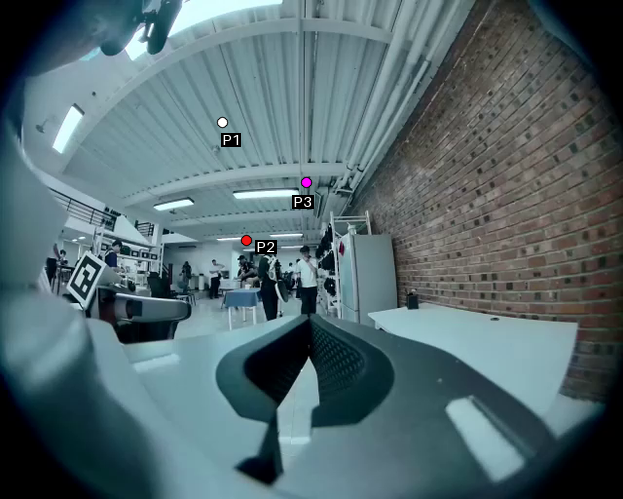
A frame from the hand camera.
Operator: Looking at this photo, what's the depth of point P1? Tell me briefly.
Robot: Roughly 1.40 m from the viewpoint.
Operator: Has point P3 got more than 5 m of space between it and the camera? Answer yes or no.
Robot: No.
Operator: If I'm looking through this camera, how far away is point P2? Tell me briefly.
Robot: Estimated at 4.53 m.
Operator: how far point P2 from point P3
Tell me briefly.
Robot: Just about 2.83 m.
